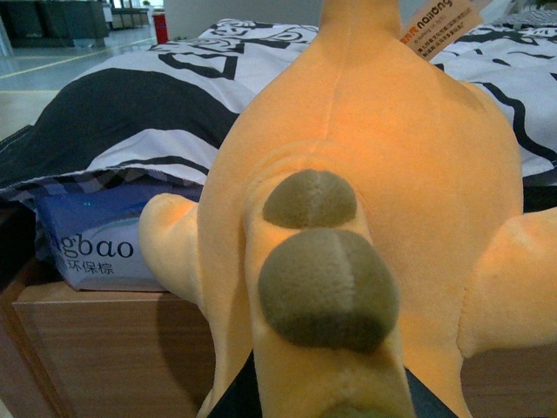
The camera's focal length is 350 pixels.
**Question:** I wonder if the spot at pixel (x=105, y=94) is further away from the camera than the spot at pixel (x=87, y=390).
**Answer:** No

**Question:** I wonder if the black-and-white duvet located at (x=130, y=113) is further away from the camera than the spot at pixel (x=44, y=369).
**Answer:** No

**Question:** I wonder if the blue-and-white pack located at (x=91, y=235) is further away from the camera than the spot at pixel (x=500, y=246).
**Answer:** Yes

